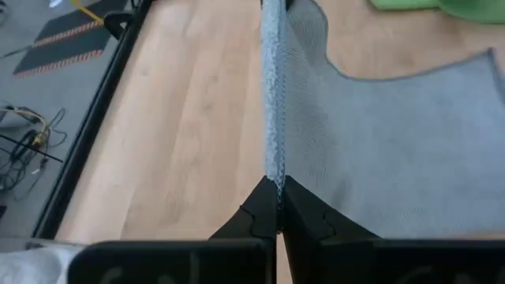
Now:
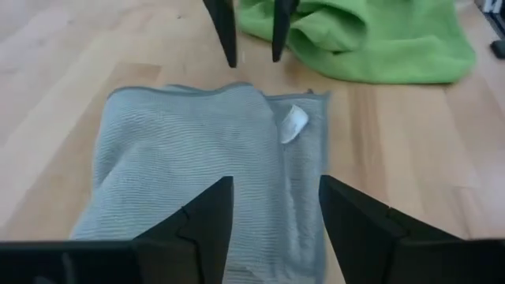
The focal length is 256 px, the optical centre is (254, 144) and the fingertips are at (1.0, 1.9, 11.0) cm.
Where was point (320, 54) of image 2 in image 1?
[480, 2]
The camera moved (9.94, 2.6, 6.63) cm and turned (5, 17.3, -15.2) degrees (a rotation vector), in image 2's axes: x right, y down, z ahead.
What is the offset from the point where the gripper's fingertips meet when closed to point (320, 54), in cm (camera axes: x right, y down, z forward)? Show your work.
Same point in image 1: (480, 2)
Lens distortion: small
Without the rotation = (480, 2) rotated by (-5, -17.3, 15.2) degrees = (384, 94)
Disparity in x = 384 - 320 = 64 px
Pixels from centre = 384 - 254 = 130 px
Depth = (focal length * move right - pixels from centre * move ahead) / disparity = (256 * 9.94 - 130 * 6.63) / 64 = (2544.64 - 861.9) / 64 = 1682.74 / 64 = 26.3 cm
Right of the camera = (x - centre x) * depth / focal length = (320 - 254) * 26.3 / 256 = 6.8 cm
Down from the camera = (y - centre y) * depth / focal length = (54 - 144) * 26.3 / 256 = -9.2 cm
From the fingertips = (right, down, depth) - fingertips = (6.8, -9.2, 26.3) - (1.0, 1.9, 11.0) = (5.8, -11.1, 15.3) cm
Would closing now pinch that exact spot? no
